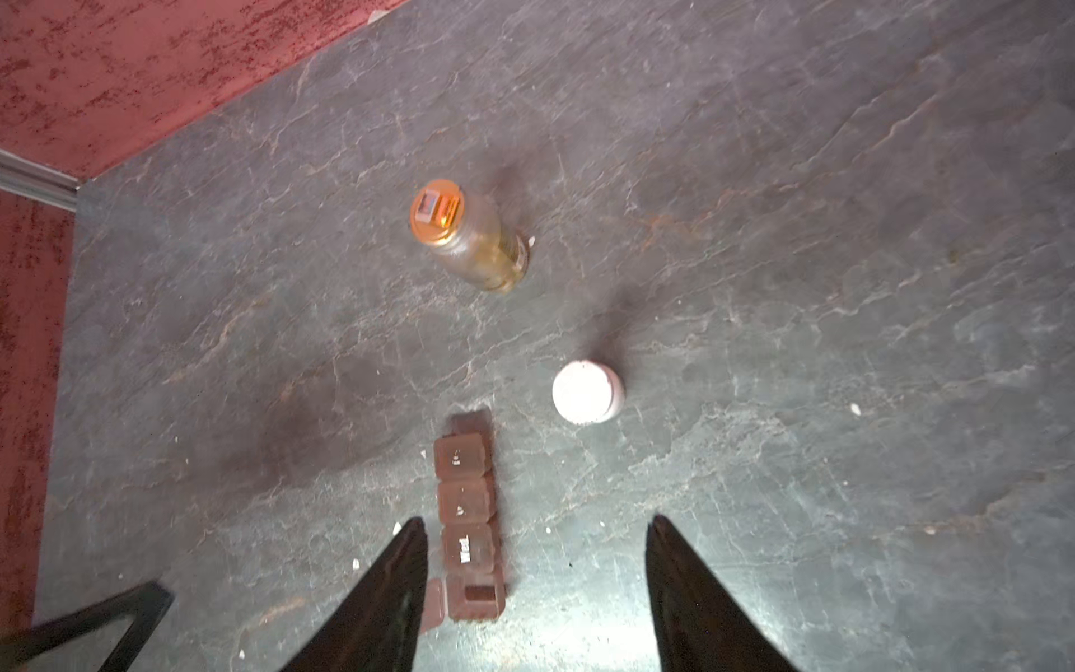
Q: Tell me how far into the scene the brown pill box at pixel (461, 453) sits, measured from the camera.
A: 271 mm
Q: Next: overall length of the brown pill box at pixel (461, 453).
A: 43 mm
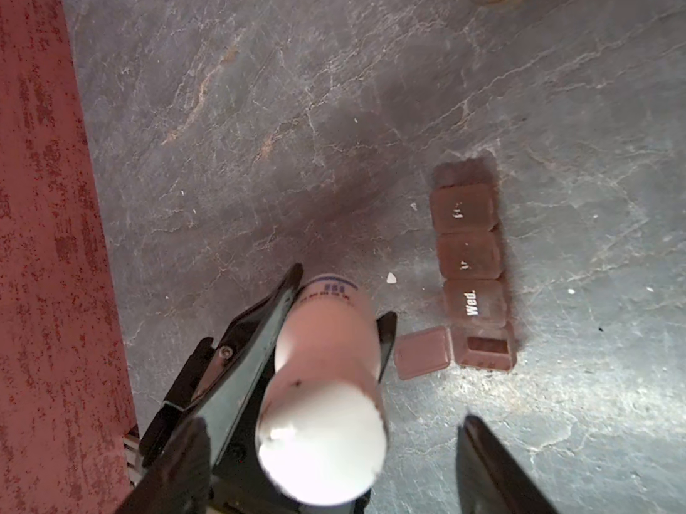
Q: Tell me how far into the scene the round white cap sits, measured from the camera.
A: 99 mm
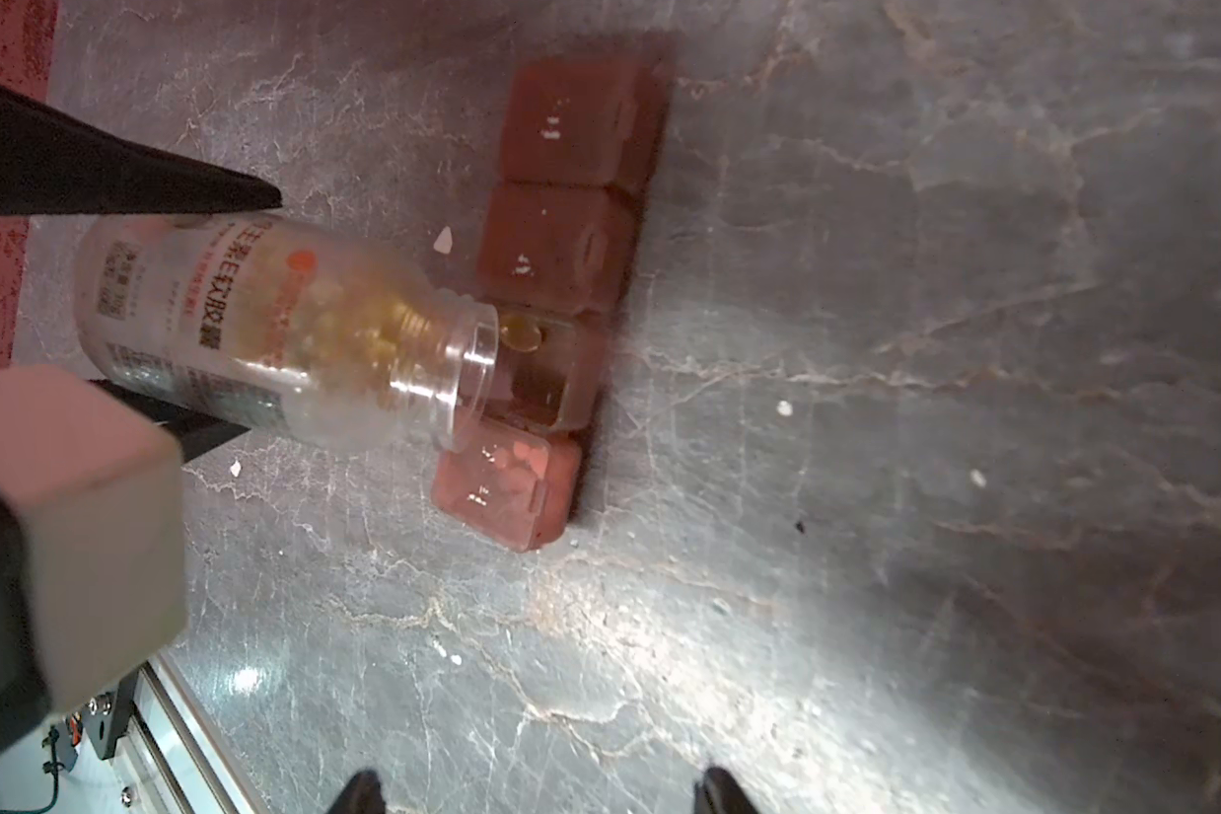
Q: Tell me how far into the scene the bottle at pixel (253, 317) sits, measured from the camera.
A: 146 mm
